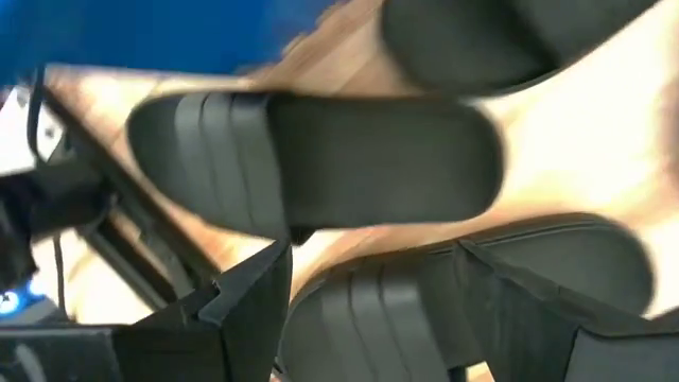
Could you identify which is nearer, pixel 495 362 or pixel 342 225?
pixel 495 362

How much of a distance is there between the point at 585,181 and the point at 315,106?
17.2 centimetres

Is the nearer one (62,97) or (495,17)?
(495,17)

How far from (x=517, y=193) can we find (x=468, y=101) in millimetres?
65

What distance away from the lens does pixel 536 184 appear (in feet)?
0.688

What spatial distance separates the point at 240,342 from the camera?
65 millimetres

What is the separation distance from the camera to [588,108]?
7.53 inches

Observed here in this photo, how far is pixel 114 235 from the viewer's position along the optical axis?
0.299 m

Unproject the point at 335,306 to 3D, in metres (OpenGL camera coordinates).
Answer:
(-0.005, -0.078, -0.238)

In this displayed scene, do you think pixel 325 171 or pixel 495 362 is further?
pixel 325 171

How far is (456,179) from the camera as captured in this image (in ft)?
0.729

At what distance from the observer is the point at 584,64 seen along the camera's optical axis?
185 millimetres

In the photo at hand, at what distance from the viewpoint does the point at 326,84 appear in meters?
0.236

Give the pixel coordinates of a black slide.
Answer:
(382, 309)

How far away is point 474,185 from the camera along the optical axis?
8.70 inches

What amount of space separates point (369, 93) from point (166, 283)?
0.775 feet

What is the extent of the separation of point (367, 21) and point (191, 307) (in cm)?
20.7

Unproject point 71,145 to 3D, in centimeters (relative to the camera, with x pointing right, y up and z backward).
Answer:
(-22.3, 4.0, -28.0)
